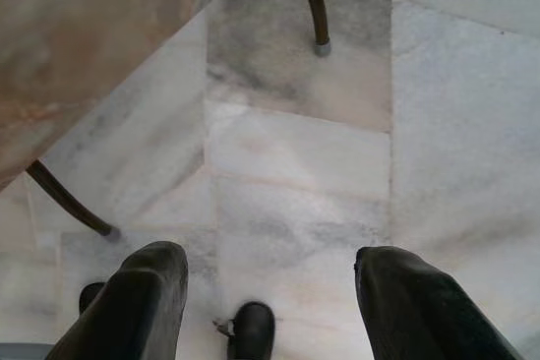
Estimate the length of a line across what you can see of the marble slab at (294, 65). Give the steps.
Actual span: about 30.6 cm
Endpoints: (209, 65), (390, 65)
Apparent span = 390 - 209 = 181 px
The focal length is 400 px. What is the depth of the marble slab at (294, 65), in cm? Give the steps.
Depth = focal length * actual span / apparent span = 400 * 30.6 / 181 = 67.6 cm
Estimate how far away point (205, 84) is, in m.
0.669
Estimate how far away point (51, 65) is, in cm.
35.0
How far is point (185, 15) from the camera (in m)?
0.430
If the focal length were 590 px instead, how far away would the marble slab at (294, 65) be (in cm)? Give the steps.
Depth = focal length * actual span / apparent span = 590 * 30.6 / 181 = 99.7 cm
